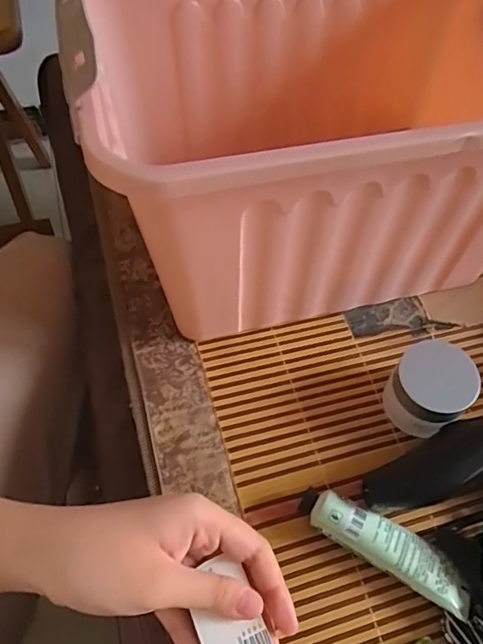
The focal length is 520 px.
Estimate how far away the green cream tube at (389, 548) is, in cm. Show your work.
Endpoints: (312, 503), (470, 603)
Real size ≈ 11.2 cm
Size in the image = sqrt((470 - 312)^2 + (603 - 503)^2) = 187 px
Depth = focal length * real size / size in the image = 520 * 11.2 / 187 = 31.1 cm
